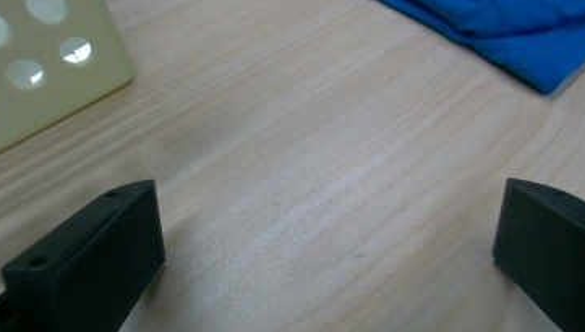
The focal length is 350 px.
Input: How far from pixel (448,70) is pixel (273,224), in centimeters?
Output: About 9.1 centimeters
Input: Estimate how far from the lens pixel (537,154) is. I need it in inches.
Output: About 4.5 inches
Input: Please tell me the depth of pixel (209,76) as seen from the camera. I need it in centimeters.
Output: About 13.3 centimeters
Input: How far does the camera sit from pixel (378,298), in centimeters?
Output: About 9.0 centimeters
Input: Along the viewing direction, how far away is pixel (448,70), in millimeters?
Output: About 134 millimeters
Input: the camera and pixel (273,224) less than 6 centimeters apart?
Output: No
